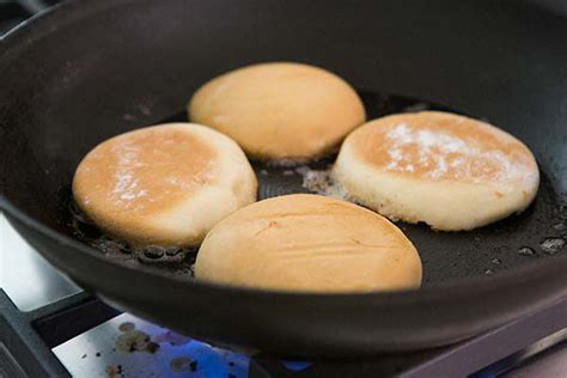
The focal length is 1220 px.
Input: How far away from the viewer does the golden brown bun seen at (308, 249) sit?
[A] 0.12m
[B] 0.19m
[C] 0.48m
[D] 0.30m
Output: C
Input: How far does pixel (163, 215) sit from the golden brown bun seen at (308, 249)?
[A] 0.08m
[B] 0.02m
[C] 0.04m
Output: A
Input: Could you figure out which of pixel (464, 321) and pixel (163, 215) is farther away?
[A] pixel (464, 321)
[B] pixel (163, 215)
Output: B
